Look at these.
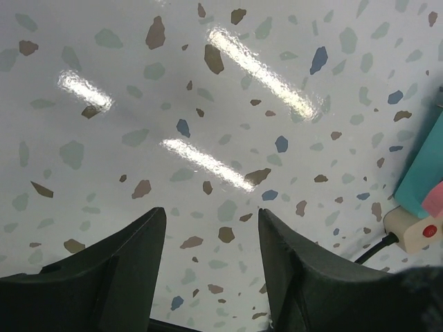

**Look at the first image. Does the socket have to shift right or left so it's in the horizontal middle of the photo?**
Left.

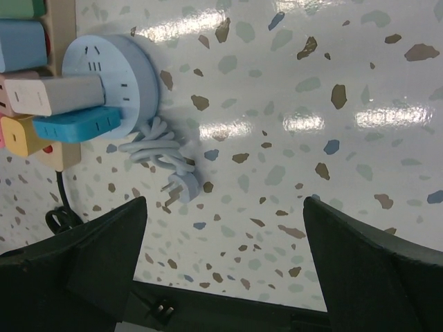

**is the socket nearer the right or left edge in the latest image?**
Left.

